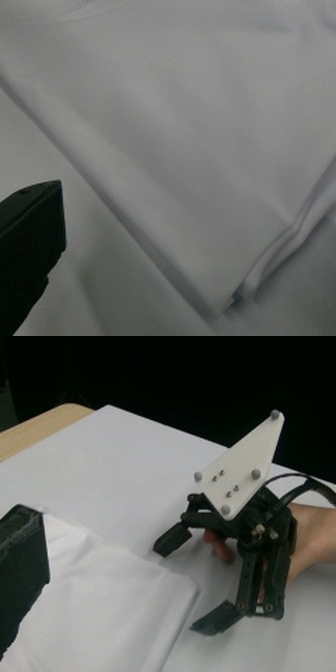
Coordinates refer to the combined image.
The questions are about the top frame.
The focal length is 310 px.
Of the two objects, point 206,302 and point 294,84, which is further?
point 294,84

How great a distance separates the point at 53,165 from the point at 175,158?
5.0cm

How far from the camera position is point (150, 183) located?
0.10m

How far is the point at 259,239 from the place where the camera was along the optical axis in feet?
0.30

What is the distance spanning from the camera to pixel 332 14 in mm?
134

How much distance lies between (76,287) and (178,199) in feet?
0.14

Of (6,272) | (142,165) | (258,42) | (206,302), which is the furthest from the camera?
(258,42)

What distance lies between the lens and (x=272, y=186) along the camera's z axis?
10.1cm

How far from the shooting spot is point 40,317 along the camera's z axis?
96 mm

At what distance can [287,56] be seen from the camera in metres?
0.13

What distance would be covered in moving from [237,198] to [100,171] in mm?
49

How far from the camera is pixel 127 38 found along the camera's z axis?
0.476 feet

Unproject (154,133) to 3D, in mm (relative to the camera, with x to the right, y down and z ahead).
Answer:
(-5, -13, 117)

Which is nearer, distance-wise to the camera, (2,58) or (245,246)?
(245,246)

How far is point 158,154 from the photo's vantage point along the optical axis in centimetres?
11.2

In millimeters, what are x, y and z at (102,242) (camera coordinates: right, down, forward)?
(-22, 26, 106)

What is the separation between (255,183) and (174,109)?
0.147 ft

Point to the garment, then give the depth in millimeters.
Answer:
[199, 154], 111 millimeters
